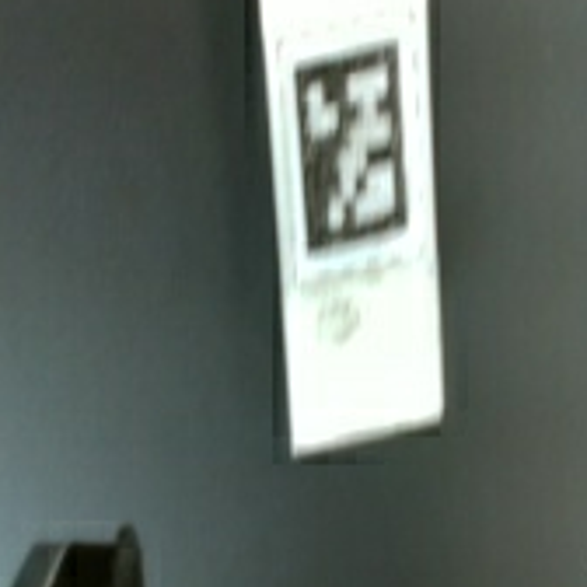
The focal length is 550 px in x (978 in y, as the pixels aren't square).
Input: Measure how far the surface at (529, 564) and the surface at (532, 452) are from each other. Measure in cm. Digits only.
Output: 1.8
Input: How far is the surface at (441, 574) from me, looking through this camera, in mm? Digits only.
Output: 146
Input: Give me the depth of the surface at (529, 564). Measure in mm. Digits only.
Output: 146
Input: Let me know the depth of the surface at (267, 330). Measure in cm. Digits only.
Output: 13.8
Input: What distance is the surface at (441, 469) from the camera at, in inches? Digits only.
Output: 5.6
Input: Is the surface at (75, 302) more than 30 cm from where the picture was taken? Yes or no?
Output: No.
